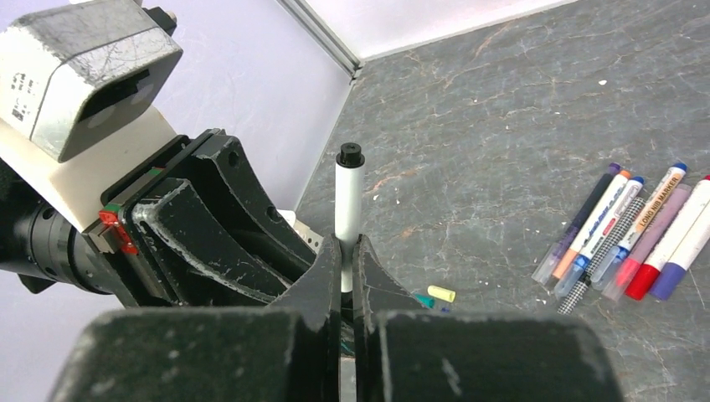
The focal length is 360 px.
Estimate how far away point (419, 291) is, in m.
0.44
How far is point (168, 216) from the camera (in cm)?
12.8
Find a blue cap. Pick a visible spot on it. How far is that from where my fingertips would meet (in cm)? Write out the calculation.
Where the fingertips would meet: pixel (349, 243), depth ≈ 15.0 cm
Blue cap: pixel (669, 280), depth ≈ 28.9 cm
Ahead = object depth − fingertip depth = 28.9 − 15.0 = 13.9 cm
Right of the fingertips ≈ 25.7 cm
Down from the fingertips ≈ 4.6 cm
Total distance = √(ahead² + right² + down²) = √(13.9² + 25.7² + 4.6²) = 29.6 cm
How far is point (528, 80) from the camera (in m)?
0.48
